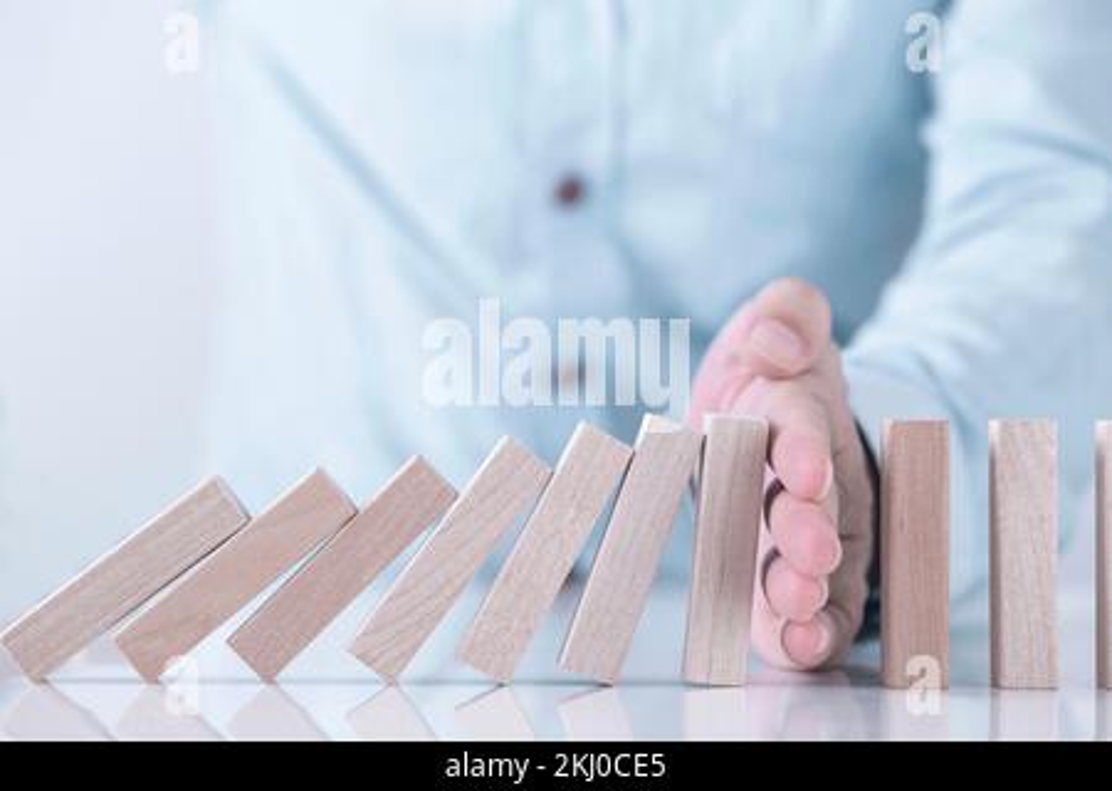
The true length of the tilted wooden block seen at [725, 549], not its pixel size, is seven centimetres.
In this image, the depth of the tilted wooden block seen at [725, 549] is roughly seventy-seven centimetres.
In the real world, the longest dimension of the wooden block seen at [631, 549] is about seven centimetres.
